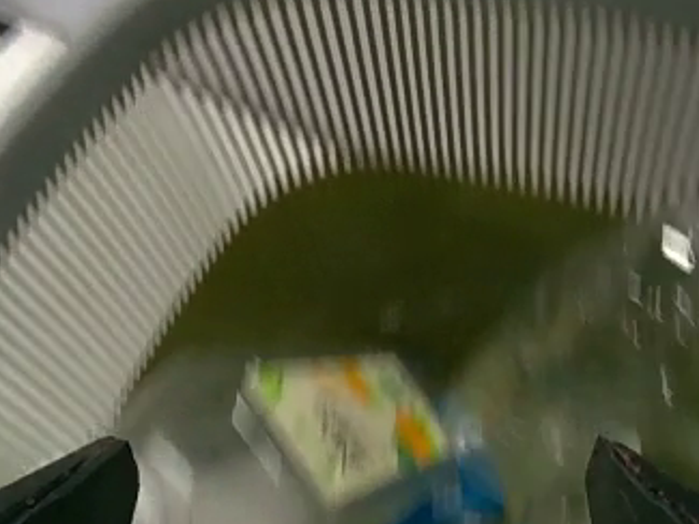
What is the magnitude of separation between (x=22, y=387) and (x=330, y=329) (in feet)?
0.632

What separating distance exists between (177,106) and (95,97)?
35 mm

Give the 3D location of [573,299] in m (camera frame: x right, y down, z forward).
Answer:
(0.098, 0.017, 0.365)

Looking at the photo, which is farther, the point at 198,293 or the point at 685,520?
the point at 198,293

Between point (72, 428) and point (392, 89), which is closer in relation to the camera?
point (72, 428)

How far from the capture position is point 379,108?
13.18 inches

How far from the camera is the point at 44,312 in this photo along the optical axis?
0.918 feet

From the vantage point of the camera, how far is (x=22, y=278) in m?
0.269

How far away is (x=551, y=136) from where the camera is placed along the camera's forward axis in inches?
12.48

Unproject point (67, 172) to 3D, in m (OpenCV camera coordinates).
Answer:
(-0.091, -0.028, 0.282)

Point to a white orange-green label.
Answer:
(336, 424)

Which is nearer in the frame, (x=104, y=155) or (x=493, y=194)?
(x=104, y=155)

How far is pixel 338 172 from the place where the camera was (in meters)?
0.362

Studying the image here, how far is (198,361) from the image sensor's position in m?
0.361

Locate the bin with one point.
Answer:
(418,44)

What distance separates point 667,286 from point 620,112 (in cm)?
6.8

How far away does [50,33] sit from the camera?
805mm

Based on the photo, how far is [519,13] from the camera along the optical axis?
0.286 m

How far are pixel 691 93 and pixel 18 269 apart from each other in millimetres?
220
